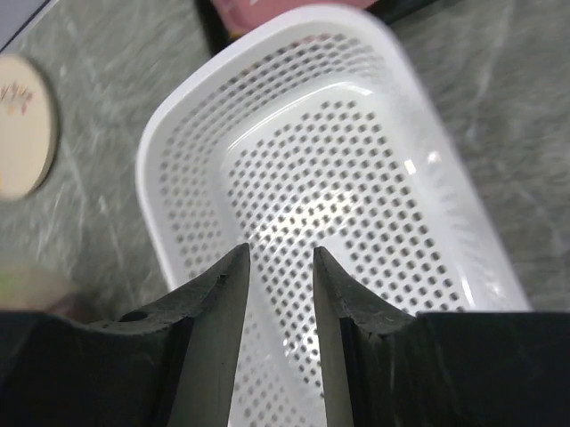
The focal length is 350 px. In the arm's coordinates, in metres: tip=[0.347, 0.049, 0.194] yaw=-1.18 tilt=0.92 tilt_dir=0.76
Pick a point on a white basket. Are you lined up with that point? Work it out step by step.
White basket: pixel (304, 141)
Going straight down, the gripper lands at: (373, 226)
Offset right in the image: about -0.067 m
Offset up in the image: about 0.079 m
Image right, in the arm's axes = (cos(yaw), sin(yaw)) = (cos(-1.18), sin(-1.18)) = (0.381, -0.925)
Image up, in the arm's axes = (-sin(yaw), cos(yaw)) = (0.925, 0.381)
Move = offset right * image right + offset up * image up = -0.067 * (0.381, -0.925) + 0.079 * (0.925, 0.381) = (0.048, 0.092) m
Goal = tip + move = (0.347, 0.049) + (0.048, 0.092) = (0.395, 0.141) m
Distance to move = sqrt(0.048^2 + 0.092^2) = 0.104 m
Lined up (within 0.02 m)? 0.104 >= 0.02, so no
